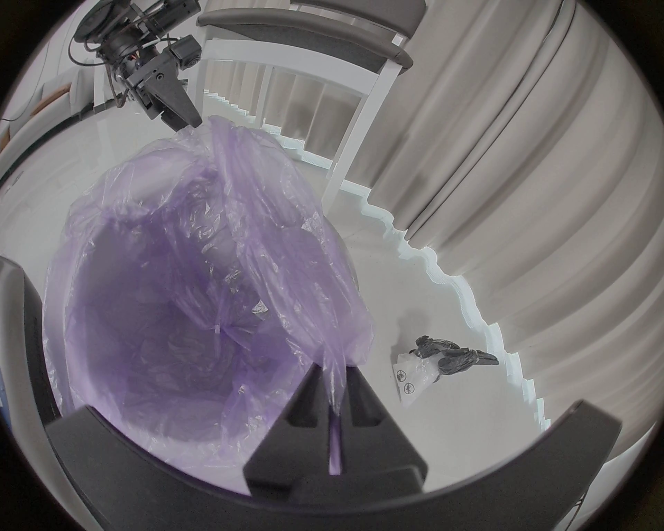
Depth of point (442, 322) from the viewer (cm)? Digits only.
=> 48.6
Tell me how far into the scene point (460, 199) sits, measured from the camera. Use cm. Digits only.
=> 43.1
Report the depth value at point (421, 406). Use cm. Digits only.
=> 31.3
